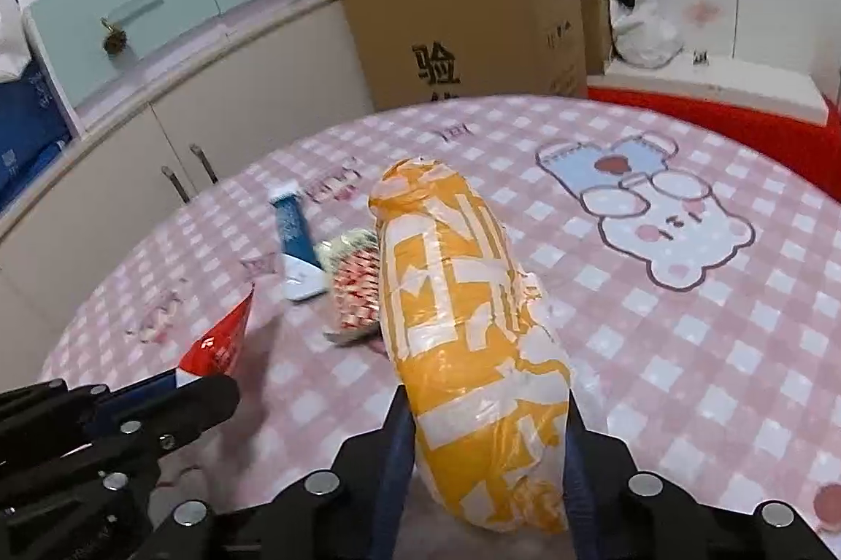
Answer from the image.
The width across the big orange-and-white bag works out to 0.042m.
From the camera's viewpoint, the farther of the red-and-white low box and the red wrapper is the red-and-white low box.
